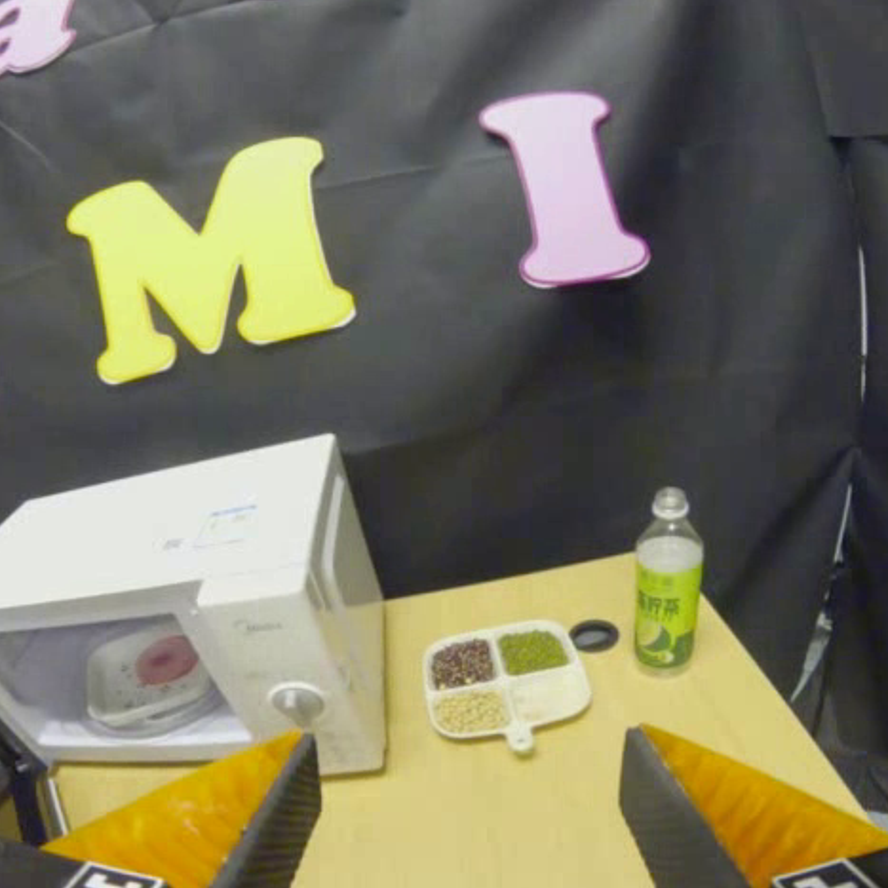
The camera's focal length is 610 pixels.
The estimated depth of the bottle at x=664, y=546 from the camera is 50.1 cm.
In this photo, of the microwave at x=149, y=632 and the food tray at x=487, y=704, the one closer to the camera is the food tray.
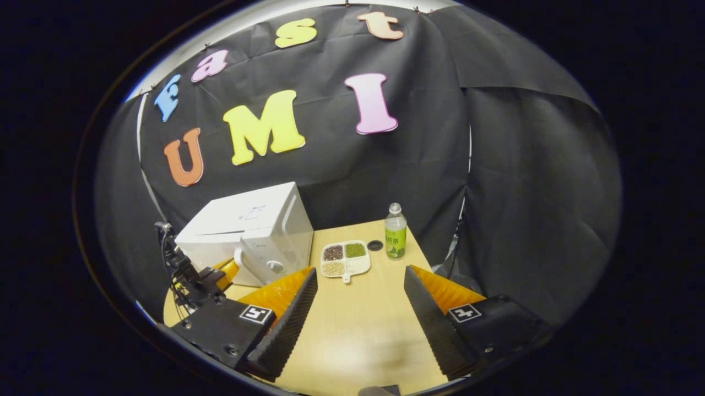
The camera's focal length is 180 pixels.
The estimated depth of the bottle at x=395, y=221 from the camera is 44.9 cm.
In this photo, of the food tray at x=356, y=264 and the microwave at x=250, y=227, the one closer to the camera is the microwave.
